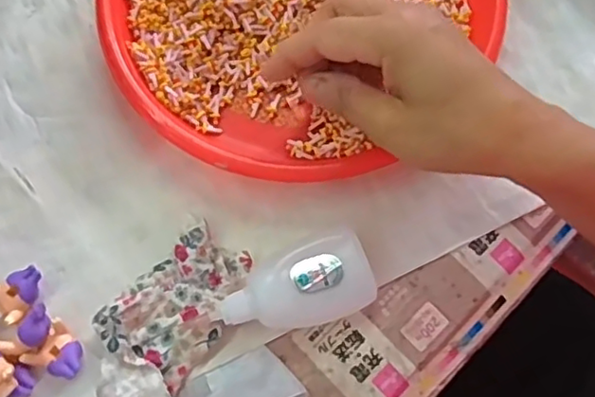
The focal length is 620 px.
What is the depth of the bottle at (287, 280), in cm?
32.8
